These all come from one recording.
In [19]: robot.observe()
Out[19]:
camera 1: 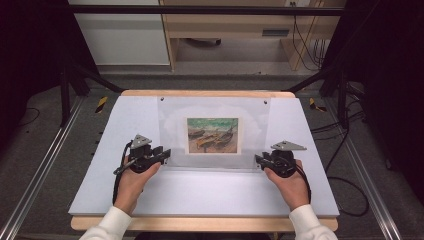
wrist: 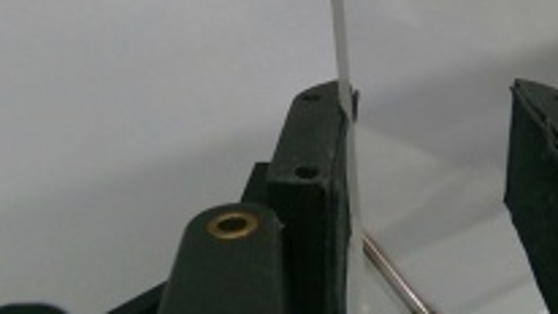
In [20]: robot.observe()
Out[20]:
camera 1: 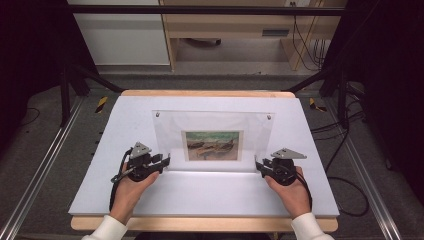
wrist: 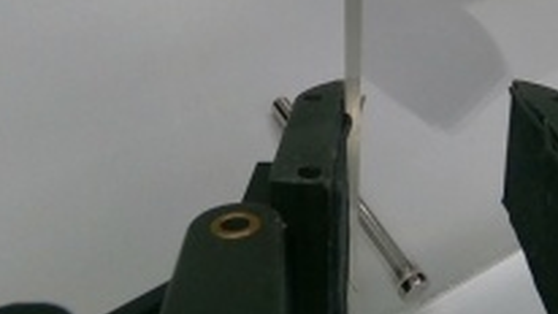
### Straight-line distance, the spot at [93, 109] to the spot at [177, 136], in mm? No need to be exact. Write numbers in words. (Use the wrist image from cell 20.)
twenty-six millimetres

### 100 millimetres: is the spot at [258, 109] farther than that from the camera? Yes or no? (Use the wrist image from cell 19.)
yes

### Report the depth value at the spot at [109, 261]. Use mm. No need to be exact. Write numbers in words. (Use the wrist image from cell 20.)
one hundred fifty-four millimetres

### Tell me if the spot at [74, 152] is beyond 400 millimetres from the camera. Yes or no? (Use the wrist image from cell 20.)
no

